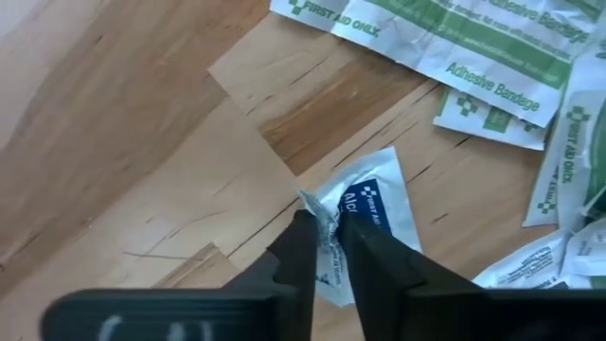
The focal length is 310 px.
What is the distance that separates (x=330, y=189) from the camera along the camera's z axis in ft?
0.265

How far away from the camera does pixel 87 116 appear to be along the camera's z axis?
0.259ft

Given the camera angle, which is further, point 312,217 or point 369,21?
point 312,217

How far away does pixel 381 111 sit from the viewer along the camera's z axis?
0.072 metres

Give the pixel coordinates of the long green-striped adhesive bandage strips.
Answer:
[473,47]

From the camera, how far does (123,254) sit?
93mm

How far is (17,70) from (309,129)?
7.4 centimetres

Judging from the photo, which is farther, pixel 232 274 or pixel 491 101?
pixel 232 274

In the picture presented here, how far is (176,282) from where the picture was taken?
9.6 cm

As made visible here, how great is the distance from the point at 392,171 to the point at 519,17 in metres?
0.042

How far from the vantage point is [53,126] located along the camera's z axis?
8.0 cm

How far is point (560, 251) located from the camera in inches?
3.24

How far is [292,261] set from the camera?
0.068 metres

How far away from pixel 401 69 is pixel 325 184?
33 mm

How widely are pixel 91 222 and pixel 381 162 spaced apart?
0.085m

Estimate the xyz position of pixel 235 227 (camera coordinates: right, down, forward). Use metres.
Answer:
(-0.019, 0.015, 0.085)

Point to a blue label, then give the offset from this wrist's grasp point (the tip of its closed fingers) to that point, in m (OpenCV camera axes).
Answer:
[370, 203], offset (0.008, -0.011, -0.027)

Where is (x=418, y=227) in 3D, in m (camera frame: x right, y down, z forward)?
(0.030, 0.015, 0.081)

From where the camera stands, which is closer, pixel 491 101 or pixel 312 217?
pixel 491 101
